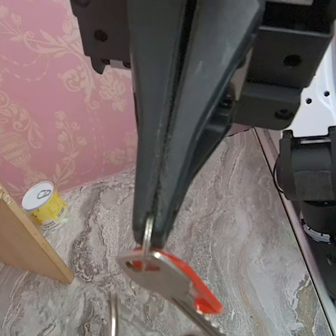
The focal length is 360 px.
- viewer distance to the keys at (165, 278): 11.7 centimetres
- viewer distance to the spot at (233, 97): 15.3 centimetres
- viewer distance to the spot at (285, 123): 17.1 centimetres
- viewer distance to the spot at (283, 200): 58.4 centimetres
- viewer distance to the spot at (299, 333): 44.7 centimetres
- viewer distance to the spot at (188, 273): 11.7 centimetres
